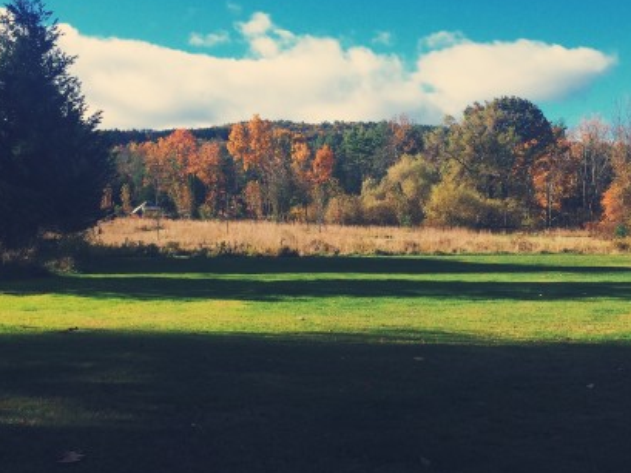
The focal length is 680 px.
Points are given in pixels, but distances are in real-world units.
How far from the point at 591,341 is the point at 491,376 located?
3817 millimetres

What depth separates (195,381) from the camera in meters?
7.13

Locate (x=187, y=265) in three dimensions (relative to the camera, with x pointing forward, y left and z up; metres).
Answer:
(33.46, 6.28, -1.44)

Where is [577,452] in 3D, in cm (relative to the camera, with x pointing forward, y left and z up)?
(499, -194, -160)

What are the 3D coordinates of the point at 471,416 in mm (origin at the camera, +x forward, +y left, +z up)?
(5951, -1373, -1589)

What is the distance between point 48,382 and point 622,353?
24.2 ft

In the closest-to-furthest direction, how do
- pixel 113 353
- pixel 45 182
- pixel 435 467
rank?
pixel 435 467
pixel 113 353
pixel 45 182

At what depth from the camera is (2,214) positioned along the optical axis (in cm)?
3059

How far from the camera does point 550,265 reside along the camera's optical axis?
115 ft

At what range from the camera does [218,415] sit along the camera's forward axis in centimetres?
586

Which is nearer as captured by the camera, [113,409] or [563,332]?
[113,409]

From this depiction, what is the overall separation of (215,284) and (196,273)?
5843 millimetres

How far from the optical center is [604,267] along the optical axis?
33938mm

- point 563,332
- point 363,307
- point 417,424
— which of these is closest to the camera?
point 417,424

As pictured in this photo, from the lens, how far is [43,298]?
17.9 meters

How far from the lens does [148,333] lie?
10891mm

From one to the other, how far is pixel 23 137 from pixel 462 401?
3185 centimetres

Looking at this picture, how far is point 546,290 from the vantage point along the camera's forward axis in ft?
68.0

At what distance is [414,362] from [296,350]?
1680 millimetres

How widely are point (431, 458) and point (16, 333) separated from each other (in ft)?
26.2

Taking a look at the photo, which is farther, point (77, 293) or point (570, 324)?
point (77, 293)

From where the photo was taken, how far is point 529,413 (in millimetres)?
6077

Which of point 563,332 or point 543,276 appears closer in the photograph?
point 563,332
